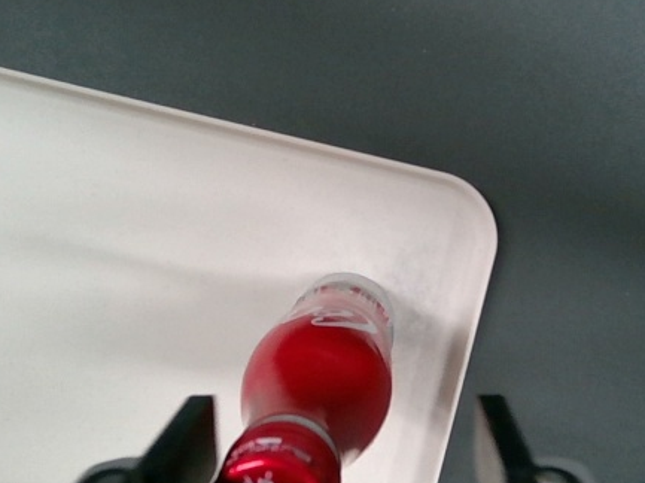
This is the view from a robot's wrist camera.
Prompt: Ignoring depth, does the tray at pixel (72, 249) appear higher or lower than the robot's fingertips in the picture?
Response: higher

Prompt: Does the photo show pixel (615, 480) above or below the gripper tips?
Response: below

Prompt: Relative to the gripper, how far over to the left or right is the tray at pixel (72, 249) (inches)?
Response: left by 6.0 inches

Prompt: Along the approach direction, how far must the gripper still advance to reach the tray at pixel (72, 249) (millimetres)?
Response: approximately 154 millimetres

